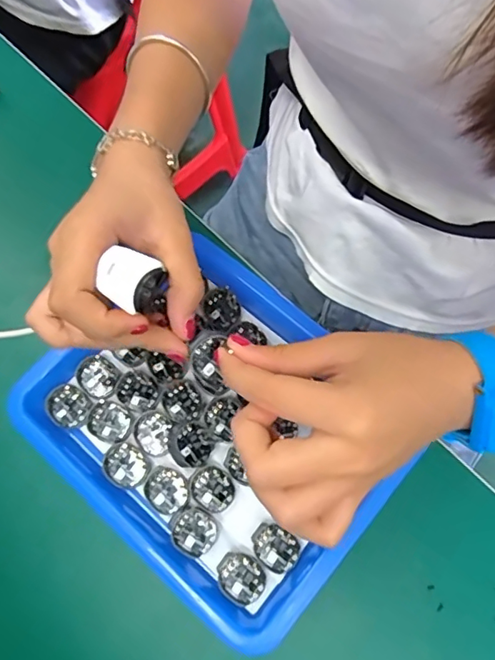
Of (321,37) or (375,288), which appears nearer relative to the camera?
(321,37)

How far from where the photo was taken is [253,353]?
24.9 centimetres

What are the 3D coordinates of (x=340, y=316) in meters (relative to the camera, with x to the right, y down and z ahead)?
(0.075, -0.011, 0.426)

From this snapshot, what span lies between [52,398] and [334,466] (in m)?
0.20

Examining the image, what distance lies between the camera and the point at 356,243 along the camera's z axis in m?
0.39

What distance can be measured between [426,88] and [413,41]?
19 millimetres

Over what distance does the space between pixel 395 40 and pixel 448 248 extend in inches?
7.02

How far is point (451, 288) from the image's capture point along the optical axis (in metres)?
0.38

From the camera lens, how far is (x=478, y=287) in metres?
0.37

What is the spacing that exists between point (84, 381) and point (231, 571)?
0.15 meters

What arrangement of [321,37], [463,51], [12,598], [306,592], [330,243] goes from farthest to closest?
[330,243] → [12,598] → [306,592] → [321,37] → [463,51]

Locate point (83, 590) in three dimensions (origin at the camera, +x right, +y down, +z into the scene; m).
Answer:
(-0.106, 0.168, 0.340)

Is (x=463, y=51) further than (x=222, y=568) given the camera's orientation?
No

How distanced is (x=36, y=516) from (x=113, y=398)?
94 mm

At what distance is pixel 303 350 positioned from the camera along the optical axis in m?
0.25

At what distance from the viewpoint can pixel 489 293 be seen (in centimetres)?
38.2

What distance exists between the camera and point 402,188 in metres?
0.32

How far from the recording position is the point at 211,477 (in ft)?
1.07

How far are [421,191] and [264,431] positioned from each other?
0.18 metres

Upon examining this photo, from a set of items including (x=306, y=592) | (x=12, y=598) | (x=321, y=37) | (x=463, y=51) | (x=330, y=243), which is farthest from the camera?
(x=330, y=243)

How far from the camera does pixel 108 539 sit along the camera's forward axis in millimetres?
350

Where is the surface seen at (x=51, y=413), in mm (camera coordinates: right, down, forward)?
(-128, 55, 342)

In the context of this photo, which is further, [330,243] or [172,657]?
[330,243]
